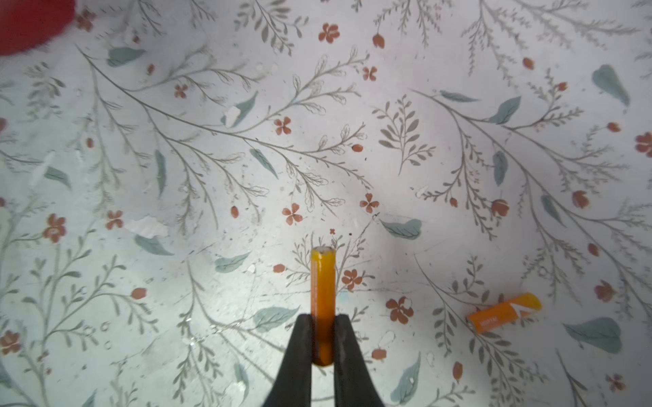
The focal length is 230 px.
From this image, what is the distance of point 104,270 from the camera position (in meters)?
0.163

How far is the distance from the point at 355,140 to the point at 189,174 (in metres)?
0.126

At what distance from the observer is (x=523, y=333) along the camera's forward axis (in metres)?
0.145

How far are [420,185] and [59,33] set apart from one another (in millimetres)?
314

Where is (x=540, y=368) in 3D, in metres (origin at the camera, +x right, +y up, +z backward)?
(0.135, -0.100, -0.142)

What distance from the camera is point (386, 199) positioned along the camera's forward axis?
16.0 cm

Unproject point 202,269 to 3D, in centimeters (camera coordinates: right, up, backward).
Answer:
(-8.5, -4.8, -16.0)

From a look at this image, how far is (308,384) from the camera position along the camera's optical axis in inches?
2.70

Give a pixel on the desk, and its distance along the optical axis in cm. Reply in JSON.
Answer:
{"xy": [211, 176], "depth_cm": 16.9}

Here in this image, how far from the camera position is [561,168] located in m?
0.157

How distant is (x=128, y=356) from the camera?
0.155 meters

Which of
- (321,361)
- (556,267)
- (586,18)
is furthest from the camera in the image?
(586,18)

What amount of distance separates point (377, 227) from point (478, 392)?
4.40 inches

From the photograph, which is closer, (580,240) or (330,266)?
(330,266)

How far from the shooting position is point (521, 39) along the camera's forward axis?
171 mm

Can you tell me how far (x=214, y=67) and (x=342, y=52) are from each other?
0.102 m

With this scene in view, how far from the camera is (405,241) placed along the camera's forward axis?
156 millimetres

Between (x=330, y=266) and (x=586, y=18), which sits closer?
(x=330, y=266)
